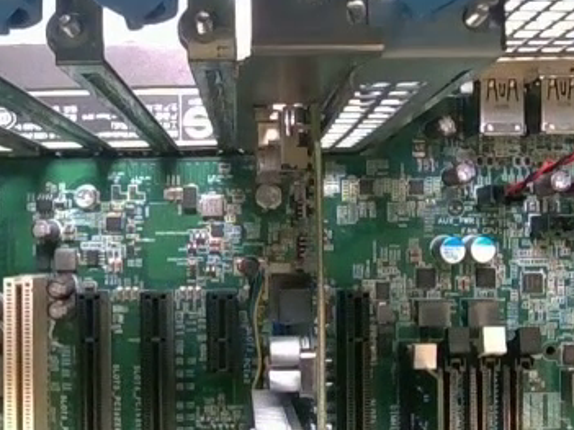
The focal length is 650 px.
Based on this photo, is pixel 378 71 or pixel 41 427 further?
pixel 41 427

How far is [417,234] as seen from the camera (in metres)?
0.210

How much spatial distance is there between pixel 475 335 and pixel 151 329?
9.7cm

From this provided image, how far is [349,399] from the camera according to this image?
204mm

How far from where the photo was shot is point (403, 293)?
0.209 m

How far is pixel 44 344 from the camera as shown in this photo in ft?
0.645

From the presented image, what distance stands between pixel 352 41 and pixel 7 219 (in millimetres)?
147

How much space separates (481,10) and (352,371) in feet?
0.435

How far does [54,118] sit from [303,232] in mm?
90

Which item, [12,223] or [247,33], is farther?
[12,223]

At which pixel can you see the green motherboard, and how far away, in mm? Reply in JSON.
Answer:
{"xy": [180, 216], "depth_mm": 205}

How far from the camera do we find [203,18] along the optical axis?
97 mm

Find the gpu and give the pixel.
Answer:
(291, 314)

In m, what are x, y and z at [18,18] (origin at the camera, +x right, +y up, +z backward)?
(-0.039, 0.028, -0.090)

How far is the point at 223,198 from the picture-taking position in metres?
0.206

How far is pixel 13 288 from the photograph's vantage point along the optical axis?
0.187 metres

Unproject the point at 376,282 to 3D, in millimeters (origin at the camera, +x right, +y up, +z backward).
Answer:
(28, -21, -208)

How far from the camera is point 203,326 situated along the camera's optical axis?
20.5 cm

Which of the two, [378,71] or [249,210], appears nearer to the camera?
[378,71]
